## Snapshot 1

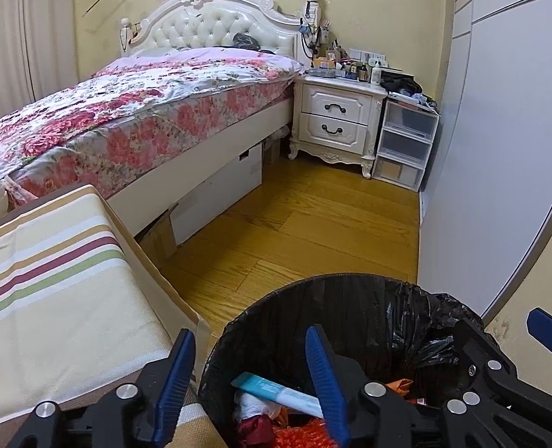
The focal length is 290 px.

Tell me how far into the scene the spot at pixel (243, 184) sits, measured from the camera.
1417 millimeters
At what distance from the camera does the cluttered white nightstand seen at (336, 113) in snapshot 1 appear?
1575 millimeters
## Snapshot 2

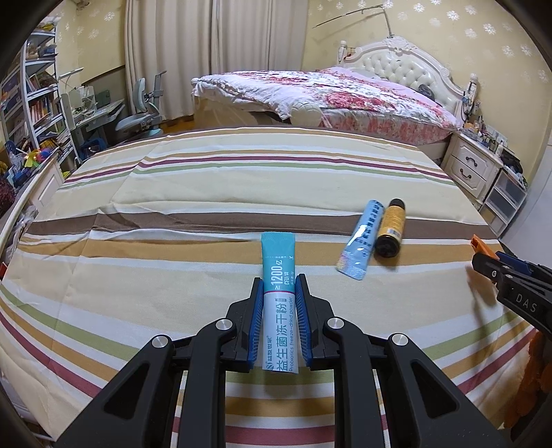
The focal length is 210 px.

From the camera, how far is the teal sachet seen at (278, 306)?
108 millimeters
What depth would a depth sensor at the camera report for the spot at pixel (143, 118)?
1501 millimeters
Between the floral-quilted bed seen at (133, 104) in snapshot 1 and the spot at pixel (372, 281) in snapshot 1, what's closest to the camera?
The spot at pixel (372, 281) in snapshot 1
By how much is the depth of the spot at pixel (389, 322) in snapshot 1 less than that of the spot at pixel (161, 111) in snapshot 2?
1806 millimeters
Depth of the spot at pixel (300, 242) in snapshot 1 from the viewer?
1207 millimeters
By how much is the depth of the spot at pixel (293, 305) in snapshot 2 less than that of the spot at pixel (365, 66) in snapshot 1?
1498 millimeters
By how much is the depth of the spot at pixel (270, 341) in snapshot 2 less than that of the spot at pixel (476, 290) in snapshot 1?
374 millimeters
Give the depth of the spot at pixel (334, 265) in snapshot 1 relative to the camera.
1109 millimeters
